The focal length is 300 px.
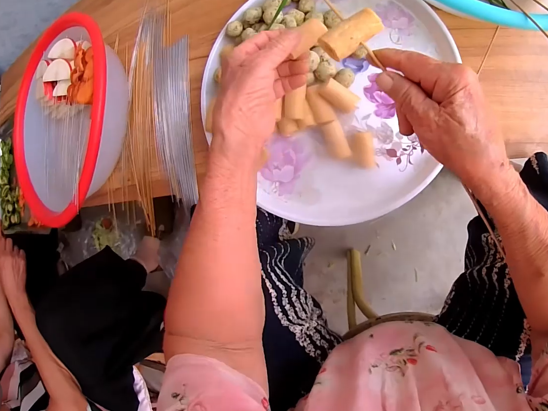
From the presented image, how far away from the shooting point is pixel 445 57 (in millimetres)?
309

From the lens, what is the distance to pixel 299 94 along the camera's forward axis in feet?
1.182

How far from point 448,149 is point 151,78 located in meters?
0.472

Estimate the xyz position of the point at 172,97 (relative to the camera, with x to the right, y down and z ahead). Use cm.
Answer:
(-17.2, -16.7, 45.1)

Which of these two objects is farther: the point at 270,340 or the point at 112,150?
the point at 112,150

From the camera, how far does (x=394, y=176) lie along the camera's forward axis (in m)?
0.372

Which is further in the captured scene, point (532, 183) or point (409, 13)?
point (409, 13)

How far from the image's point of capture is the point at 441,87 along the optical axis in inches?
6.52

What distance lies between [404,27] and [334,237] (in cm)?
50.6

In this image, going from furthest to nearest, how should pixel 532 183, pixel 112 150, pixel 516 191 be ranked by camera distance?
1. pixel 112 150
2. pixel 532 183
3. pixel 516 191

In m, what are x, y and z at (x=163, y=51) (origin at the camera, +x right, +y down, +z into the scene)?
(-0.202, -0.249, 0.443)

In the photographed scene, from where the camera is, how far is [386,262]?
0.690 meters

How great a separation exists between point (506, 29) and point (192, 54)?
0.482 m

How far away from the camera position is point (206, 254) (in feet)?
0.801

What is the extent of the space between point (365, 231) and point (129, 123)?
557 millimetres

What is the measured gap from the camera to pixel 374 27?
195 millimetres

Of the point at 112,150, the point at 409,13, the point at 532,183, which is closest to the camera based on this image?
the point at 532,183

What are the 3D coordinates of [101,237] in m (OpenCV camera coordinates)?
(-0.626, 0.116, 0.955)

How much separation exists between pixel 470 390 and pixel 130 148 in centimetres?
58.1

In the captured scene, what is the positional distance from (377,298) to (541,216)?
0.594 m

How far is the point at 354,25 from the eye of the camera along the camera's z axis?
0.196m

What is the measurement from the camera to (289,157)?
1.331 feet
